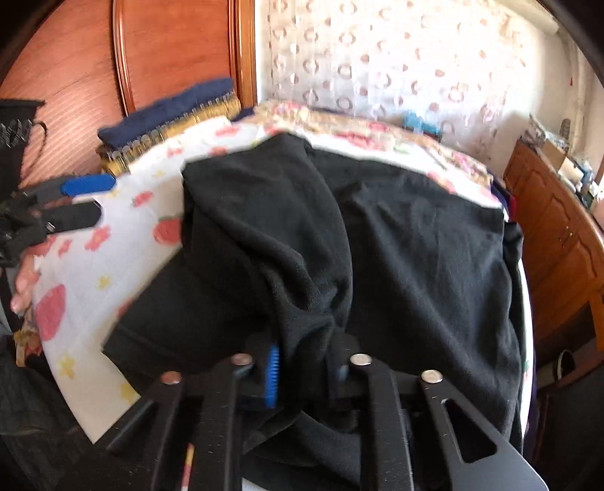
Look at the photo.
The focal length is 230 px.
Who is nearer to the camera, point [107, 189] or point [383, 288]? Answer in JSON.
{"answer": "point [383, 288]"}
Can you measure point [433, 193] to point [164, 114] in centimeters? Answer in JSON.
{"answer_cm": 42.5}
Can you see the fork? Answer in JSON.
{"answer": false}
